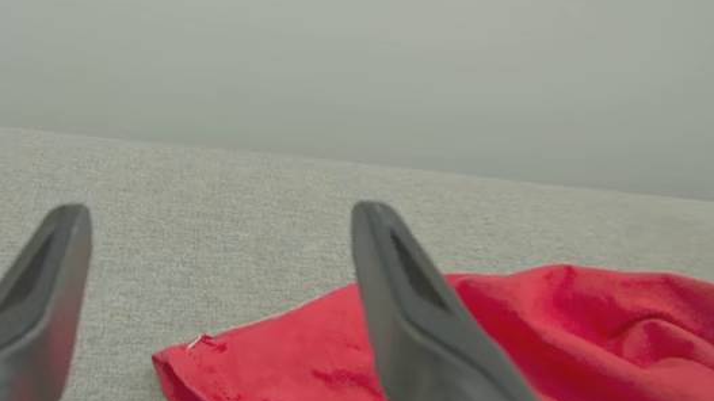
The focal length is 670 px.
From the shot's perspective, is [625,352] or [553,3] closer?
[625,352]

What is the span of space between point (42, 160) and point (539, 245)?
12.81 inches

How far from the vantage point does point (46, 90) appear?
659mm

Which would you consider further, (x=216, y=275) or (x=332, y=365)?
(x=216, y=275)

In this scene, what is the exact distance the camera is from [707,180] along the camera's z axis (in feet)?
2.899

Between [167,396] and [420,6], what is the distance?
20.65 inches

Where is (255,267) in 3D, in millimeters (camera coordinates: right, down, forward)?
(-54, 36, 357)

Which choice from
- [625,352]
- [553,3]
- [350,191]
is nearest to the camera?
[625,352]

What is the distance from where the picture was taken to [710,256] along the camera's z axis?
511 millimetres

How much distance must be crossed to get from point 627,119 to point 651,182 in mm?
98

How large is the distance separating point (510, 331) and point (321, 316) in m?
0.078

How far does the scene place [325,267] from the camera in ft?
1.227

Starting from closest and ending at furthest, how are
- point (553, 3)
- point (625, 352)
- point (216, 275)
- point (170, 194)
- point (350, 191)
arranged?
point (625, 352)
point (216, 275)
point (170, 194)
point (350, 191)
point (553, 3)

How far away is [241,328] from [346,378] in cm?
4.9

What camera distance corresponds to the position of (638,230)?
525 millimetres

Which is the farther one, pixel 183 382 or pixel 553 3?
pixel 553 3

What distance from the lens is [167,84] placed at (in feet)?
2.239

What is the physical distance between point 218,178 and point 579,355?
0.245m

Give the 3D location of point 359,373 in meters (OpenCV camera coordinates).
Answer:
(0.000, 0.072, 0.285)

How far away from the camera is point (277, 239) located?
1.264 feet

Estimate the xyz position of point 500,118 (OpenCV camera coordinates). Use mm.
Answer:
(152, -91, 783)

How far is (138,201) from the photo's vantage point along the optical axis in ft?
1.266

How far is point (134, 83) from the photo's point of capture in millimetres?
673
